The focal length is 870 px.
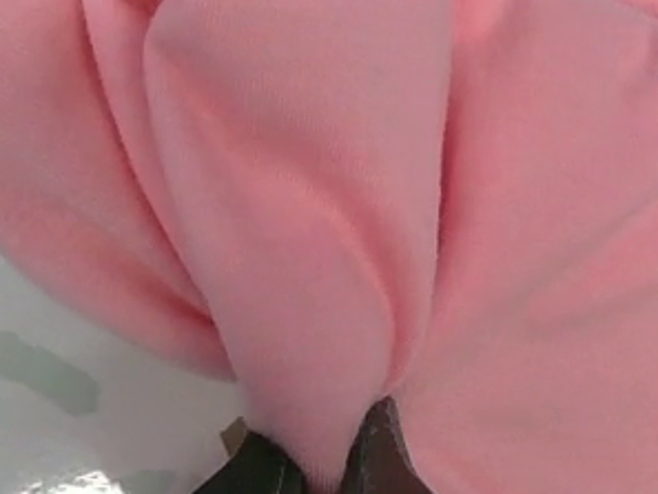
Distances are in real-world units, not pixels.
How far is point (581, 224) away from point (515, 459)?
2.37 inches

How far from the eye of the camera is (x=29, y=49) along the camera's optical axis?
0.597 feet

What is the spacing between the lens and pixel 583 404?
0.684 feet

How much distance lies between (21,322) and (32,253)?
38 millimetres

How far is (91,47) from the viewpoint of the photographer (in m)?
0.181

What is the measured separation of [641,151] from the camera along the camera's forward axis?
0.633 ft

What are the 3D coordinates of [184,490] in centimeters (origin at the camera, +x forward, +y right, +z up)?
(22.9, -3.8, -6.4)

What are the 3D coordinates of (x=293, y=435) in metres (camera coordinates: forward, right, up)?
(0.116, -0.005, -0.025)

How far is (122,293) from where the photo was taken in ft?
0.614

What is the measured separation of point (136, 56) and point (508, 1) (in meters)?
0.082

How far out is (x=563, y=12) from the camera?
0.194 m

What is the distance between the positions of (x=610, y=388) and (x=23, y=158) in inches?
5.72

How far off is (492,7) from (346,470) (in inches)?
4.85

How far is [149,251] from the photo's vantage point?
18.3 centimetres

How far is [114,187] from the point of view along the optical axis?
181 mm

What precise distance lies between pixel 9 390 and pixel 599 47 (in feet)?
0.544

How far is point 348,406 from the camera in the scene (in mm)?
128

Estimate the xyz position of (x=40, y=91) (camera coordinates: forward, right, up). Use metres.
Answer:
(0.182, -0.059, 0.032)
